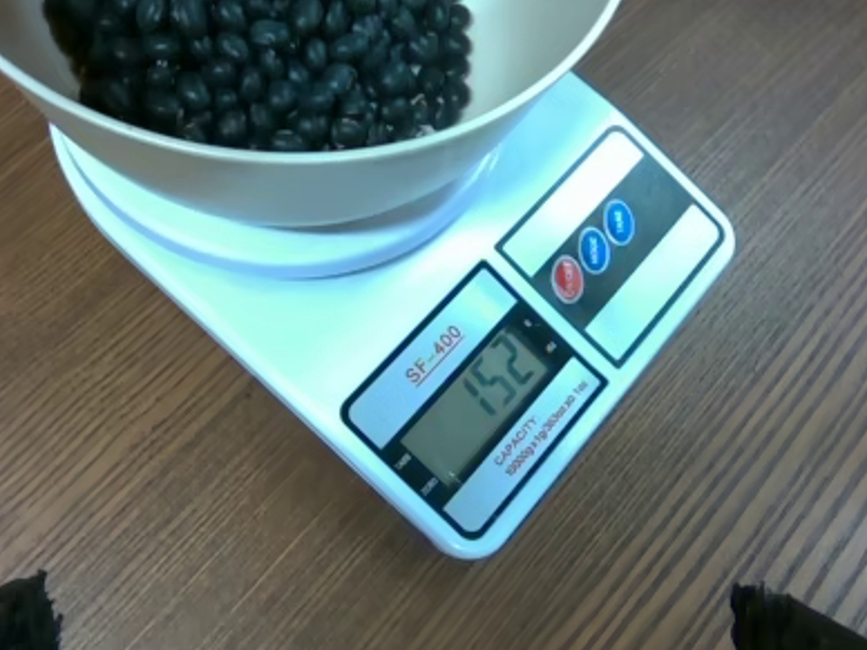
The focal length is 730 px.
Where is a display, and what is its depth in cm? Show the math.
Position in the image: (486, 396)
Opposite edges: (426, 465), (531, 346)
Size in pixels = √((531 - 426)² + (465 - 346)²) = 159 px
Real size ≈ 5.0 cm
Distance = focal length · real size / size in pixels = 730 · 5.0 / 159 = 23.0 cm
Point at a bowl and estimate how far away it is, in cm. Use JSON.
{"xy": [539, 5], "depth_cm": 20.6}
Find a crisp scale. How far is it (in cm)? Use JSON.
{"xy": [456, 325], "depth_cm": 22.3}
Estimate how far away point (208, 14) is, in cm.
20.0
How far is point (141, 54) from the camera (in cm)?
19.5
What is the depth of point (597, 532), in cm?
23.5
